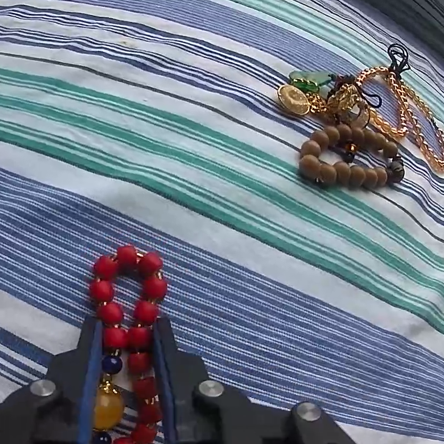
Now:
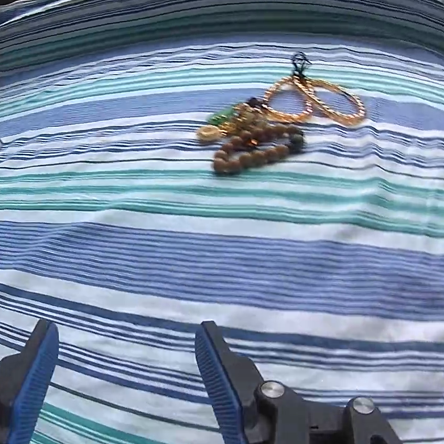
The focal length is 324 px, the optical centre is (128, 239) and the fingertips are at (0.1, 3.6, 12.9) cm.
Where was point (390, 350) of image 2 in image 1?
out of view
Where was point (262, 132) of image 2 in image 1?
[362, 137]
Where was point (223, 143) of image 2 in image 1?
[314, 128]
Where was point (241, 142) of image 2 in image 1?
[337, 139]
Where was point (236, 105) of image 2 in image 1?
[329, 75]
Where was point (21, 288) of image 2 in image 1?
out of view
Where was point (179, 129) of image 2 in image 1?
[247, 72]
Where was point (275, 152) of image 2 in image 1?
[375, 177]
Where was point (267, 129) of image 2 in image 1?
[367, 135]
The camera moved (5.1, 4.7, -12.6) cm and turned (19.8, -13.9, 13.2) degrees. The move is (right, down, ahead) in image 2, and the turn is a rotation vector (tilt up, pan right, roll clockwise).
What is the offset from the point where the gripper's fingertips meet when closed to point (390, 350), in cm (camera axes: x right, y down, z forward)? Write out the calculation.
Same point in image 1: out of view, so can't triangulate
Depth: about 14.3 cm
Right of the camera: about 16.4 cm
Down from the camera: about 7.0 cm
Offset = (right, down, depth) - fingertips = (16.4, 7.0, 14.3) - (0.1, 3.6, 12.9) = (16.3, 3.4, 1.4) cm
Would closing now pinch that exact spot? no
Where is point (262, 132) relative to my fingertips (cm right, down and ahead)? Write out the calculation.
Same point in image 1: (362, 137)
Lens distortion: too large to triangulate
Depth: about 26.3 cm
Right of the camera: about 12.1 cm
Down from the camera: about -9.6 cm
Offset = (right, down, depth) - fingertips = (12.1, -9.6, 26.3) - (0.1, 3.6, 12.9) = (12.0, -13.2, 13.4) cm
Would closing now pinch that exact spot? no
